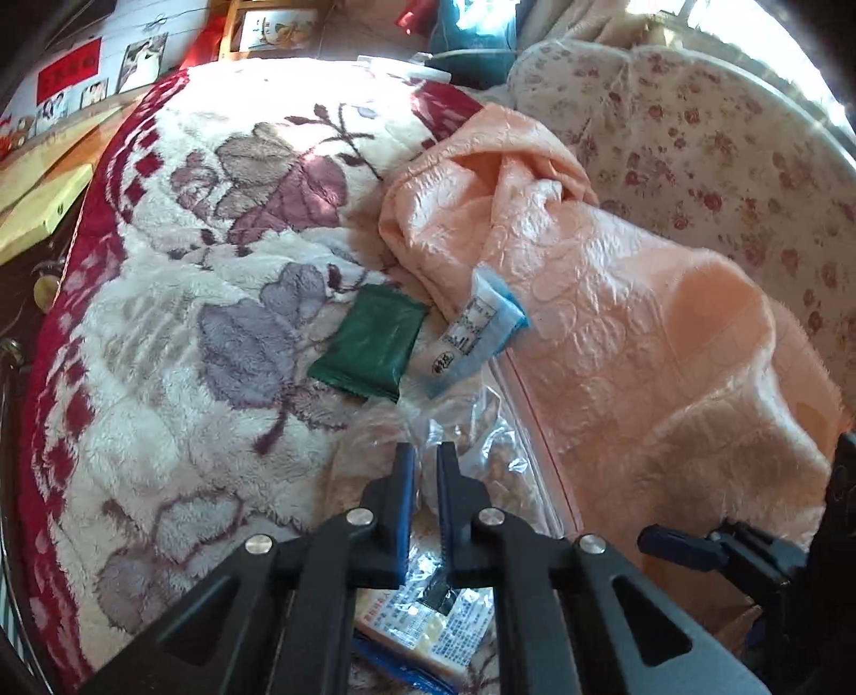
Q: How far is it from the fleecy floral blanket located at (176,332) over to the flat biscuit pack located at (422,636) (mm)? Return JSON.
A: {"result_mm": 207}
Q: What would you say the width of the green packet located at (369,342) is (mm)? Return JSON.
A: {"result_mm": 49}
Q: I need to know which is nearer the camera, the flat biscuit pack located at (422,636) or the blue-and-white packet located at (476,332). Return JSON.
A: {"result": "flat biscuit pack"}
